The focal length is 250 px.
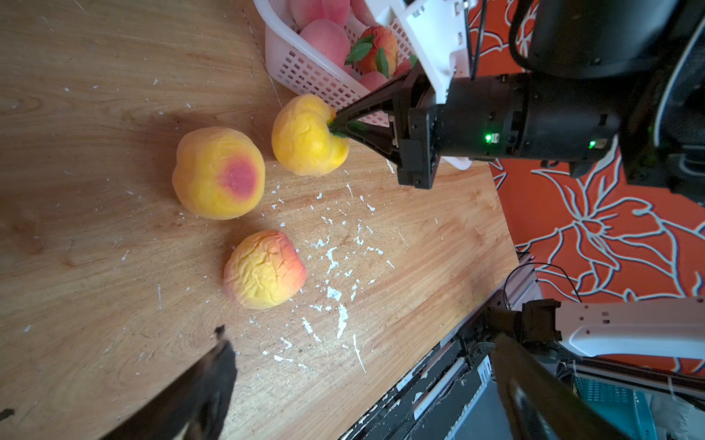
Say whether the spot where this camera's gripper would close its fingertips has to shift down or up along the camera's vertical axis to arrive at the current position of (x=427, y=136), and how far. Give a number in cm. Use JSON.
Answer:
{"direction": "up", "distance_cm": 10.2}

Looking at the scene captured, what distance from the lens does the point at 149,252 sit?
221mm

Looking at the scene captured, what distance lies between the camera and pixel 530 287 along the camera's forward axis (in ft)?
2.16

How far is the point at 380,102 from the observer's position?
206 millimetres

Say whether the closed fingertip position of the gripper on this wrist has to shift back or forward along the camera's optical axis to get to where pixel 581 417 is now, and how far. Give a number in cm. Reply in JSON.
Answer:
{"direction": "back", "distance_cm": 3.7}

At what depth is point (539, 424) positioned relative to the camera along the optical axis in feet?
0.21

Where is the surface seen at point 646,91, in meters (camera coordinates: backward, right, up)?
(-0.130, 0.153, 0.060)

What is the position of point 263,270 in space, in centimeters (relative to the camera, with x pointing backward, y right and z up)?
(-21.4, -8.1, -4.7)

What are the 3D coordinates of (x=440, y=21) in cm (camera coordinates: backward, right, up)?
(-14.4, 4.9, 10.4)

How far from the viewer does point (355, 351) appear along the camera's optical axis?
0.32 metres

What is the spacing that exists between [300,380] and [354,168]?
268 millimetres

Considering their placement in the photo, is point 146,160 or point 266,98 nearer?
point 146,160

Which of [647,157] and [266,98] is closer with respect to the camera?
[647,157]

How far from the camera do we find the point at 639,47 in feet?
0.40

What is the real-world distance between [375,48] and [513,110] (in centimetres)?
27.3

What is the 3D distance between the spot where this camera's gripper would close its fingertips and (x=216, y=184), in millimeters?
171

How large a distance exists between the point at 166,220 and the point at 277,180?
0.12 metres

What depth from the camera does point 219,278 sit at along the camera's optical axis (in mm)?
249

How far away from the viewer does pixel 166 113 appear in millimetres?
249

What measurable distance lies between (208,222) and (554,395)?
11.01 inches

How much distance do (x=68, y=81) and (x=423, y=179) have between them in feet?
1.03

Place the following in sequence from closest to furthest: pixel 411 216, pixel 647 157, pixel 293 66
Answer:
pixel 647 157 < pixel 293 66 < pixel 411 216

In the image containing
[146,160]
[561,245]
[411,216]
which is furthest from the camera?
[561,245]

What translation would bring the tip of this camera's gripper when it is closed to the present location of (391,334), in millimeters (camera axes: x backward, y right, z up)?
(-265, 51, -116)

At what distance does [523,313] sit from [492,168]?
1.366ft

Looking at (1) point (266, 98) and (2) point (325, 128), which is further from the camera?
(1) point (266, 98)

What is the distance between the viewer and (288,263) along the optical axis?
228mm
